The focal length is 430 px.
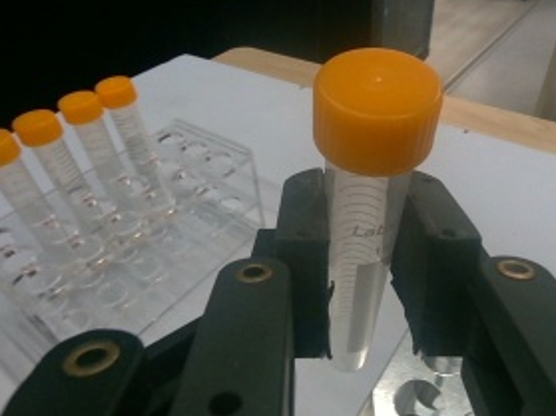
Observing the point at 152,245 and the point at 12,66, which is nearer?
the point at 152,245

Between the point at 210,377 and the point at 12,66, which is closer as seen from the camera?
the point at 210,377

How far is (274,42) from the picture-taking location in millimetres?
1328

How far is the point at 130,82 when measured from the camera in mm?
269

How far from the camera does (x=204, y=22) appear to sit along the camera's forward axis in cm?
108.2

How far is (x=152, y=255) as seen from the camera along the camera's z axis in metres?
0.267

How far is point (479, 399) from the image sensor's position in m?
0.072

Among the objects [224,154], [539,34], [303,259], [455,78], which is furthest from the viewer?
[539,34]

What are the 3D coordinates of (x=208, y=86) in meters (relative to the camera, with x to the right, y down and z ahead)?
(-0.082, -0.146, 0.536)

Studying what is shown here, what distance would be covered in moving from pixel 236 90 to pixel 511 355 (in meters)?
0.497

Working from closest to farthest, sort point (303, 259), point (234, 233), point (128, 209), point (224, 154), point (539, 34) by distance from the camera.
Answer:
1. point (303, 259)
2. point (128, 209)
3. point (224, 154)
4. point (234, 233)
5. point (539, 34)

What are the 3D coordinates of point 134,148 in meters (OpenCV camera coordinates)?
(-0.091, -0.038, 0.291)

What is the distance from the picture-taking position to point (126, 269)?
25.6 centimetres

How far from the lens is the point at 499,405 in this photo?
0.065 m

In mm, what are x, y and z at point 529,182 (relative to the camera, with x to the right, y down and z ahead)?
(213, -22, 346)

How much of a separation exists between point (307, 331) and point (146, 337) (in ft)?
0.714

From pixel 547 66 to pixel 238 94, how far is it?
214.7 centimetres

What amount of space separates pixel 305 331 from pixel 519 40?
109.53 inches

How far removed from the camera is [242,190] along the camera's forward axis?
1.034ft

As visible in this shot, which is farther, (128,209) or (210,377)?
(128,209)

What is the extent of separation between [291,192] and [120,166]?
8.85 inches

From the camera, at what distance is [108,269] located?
0.243 meters

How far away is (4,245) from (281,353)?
0.240m
